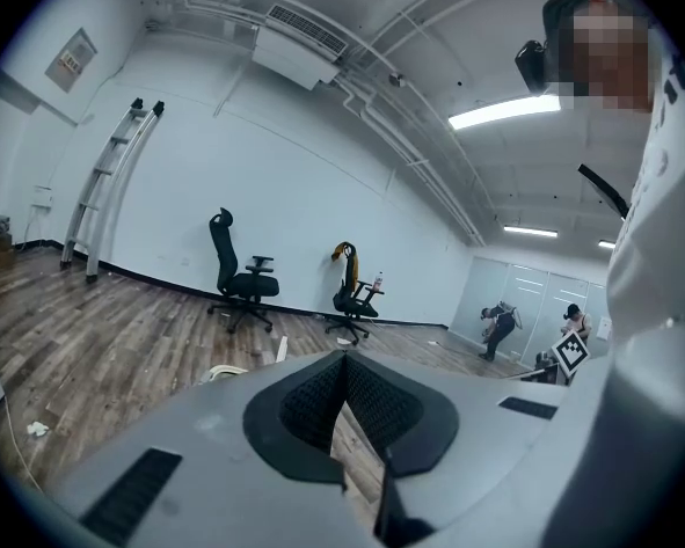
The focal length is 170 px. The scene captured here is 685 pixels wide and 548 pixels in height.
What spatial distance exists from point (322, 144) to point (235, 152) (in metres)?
1.114

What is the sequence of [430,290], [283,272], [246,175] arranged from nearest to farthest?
[246,175]
[283,272]
[430,290]

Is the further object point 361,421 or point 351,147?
point 351,147

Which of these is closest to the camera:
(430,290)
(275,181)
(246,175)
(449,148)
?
(246,175)

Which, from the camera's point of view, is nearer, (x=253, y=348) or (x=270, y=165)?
(x=253, y=348)

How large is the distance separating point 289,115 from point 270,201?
1.168 m

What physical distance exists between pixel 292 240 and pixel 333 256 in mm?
567

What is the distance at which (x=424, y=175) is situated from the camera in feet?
8.267

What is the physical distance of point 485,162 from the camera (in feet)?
7.592

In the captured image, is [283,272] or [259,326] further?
[283,272]

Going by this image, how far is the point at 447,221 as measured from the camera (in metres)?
3.897

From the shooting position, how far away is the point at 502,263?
3967mm

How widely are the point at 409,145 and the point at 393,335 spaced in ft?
9.891

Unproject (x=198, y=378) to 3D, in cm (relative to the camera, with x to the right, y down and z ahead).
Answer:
(-86.4, 64.3, 80.3)

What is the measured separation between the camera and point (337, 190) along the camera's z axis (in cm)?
228.6

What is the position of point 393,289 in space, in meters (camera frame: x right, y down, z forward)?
(0.988, 0.296, 3.330)

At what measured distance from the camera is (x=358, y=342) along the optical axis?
224.9 cm

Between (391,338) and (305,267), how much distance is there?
179.2 centimetres

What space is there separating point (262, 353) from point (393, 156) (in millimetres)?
3400

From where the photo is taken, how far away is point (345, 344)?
2073 millimetres

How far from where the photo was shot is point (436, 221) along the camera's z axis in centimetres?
362.6

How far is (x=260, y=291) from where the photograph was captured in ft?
5.193

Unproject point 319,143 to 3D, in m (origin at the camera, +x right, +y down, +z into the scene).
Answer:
(-0.307, -1.736, 1.975)
